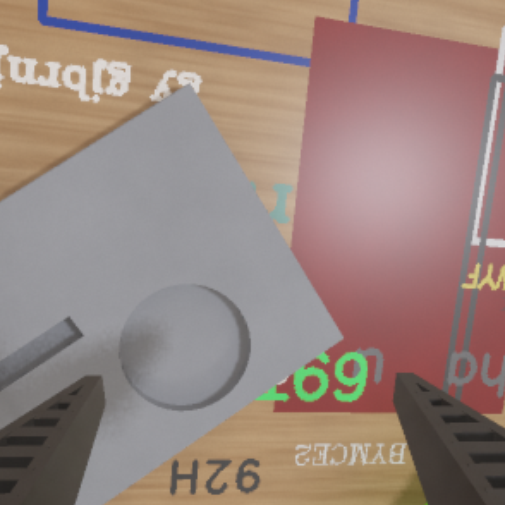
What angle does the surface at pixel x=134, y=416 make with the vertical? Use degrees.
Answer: 90
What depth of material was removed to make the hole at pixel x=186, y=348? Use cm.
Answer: 0.6
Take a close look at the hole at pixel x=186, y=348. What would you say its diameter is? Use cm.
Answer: 5.1
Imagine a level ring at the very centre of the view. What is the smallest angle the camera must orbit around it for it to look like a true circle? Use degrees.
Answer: 14
